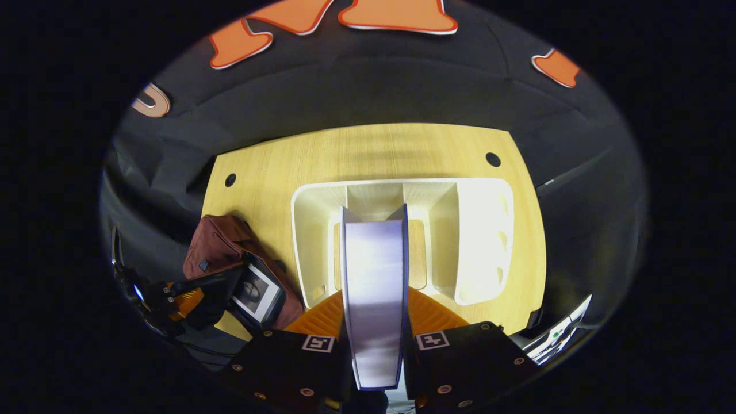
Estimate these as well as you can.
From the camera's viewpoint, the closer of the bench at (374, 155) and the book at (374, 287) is the book.
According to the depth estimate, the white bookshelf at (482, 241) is 231 millimeters from the camera.
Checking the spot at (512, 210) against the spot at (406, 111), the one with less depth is the spot at (512, 210).
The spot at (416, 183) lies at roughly 241 millimeters from the camera.
